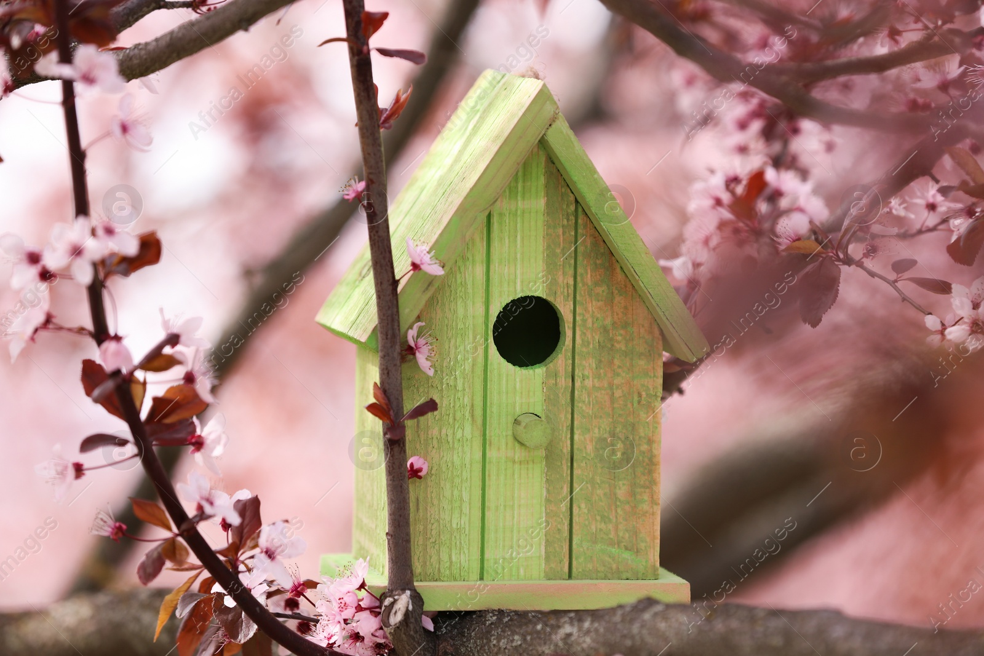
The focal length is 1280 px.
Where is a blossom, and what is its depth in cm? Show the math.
Position in the image: (85, 69)
Edges: (37, 61), (125, 80)
Size in the image = sqrt((125 - 37)**2 + (80 - 61)**2) = 90 px
True size ~ 2.6 cm
Depth = focal length * true size / size in the image = 1280 * 2.6 / 90 = 37.0 cm
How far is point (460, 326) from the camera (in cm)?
47.7
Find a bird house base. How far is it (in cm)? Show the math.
Position in the image: (527, 592)
Edges: (321, 572), (687, 598)
Size in the image = sqrt((687 - 321)**2 + (598 - 572)**2) = 367 px
True size ~ 13.7 cm
Depth = focal length * true size / size in the image = 1280 * 13.7 / 367 = 47.8 cm
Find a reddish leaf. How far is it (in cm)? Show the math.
Position in the image: (818, 290)
Edges: (808, 324), (829, 257)
Size in the image = sqrt((829 - 808)**2 + (324 - 257)**2) = 70 px
True size ~ 2.8 cm
Depth = focal length * true size / size in the image = 1280 * 2.8 / 70 = 51.2 cm
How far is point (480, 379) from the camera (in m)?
0.480
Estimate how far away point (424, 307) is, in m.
0.473
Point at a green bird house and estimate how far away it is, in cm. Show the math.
Position in the image: (519, 370)
Edges: (503, 75), (531, 606)
Size in the image = sqrt((531 - 503)**2 + (606 - 75)**2) = 532 px
True size ~ 20.0 cm
Depth = focal length * true size / size in the image = 1280 * 20.0 / 532 = 48.1 cm
